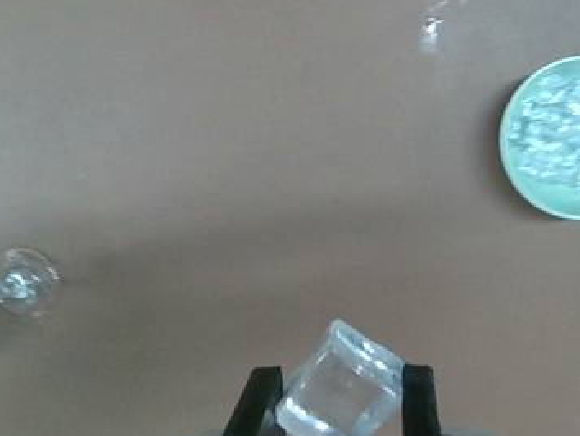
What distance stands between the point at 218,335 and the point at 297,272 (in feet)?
0.33

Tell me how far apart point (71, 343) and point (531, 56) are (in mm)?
521

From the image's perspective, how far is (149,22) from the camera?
1.962 ft

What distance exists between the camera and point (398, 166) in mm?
573

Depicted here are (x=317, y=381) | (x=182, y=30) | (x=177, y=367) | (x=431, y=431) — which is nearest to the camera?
(x=431, y=431)

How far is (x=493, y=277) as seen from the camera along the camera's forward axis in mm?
573

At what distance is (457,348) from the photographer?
592 millimetres

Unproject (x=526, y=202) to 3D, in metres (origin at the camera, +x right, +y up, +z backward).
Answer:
(0.215, 0.013, -0.554)

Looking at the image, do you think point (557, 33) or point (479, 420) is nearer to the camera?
point (557, 33)

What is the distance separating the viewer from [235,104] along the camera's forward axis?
1.952 ft

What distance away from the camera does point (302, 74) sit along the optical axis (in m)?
0.58

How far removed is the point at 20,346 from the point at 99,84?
10.82 inches

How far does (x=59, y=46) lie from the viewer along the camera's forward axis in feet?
2.03

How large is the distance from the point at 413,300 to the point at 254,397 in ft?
1.52

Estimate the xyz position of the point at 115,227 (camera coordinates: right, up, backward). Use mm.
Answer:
(-165, -7, -640)

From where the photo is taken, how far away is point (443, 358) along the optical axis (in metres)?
0.60

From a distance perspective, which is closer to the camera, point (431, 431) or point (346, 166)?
point (431, 431)

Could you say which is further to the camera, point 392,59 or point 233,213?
point 233,213

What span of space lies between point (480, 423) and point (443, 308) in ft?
0.39

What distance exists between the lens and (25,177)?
65.0 centimetres

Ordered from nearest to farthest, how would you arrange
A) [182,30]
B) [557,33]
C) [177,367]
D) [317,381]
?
[317,381], [557,33], [182,30], [177,367]

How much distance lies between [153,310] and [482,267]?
319mm

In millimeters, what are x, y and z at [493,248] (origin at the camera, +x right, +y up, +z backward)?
(187, -28, -568)
